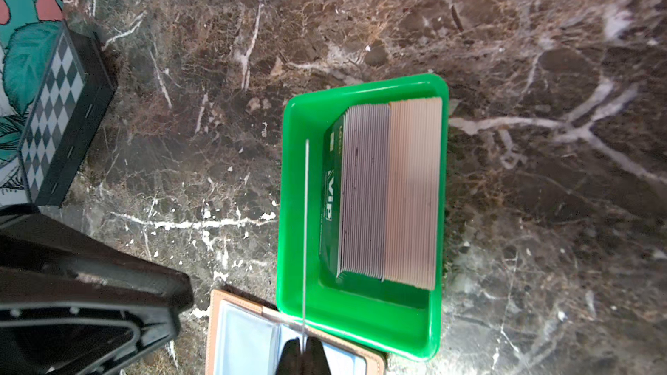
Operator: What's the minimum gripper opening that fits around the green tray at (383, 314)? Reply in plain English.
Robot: 9.4 centimetres, roughly.
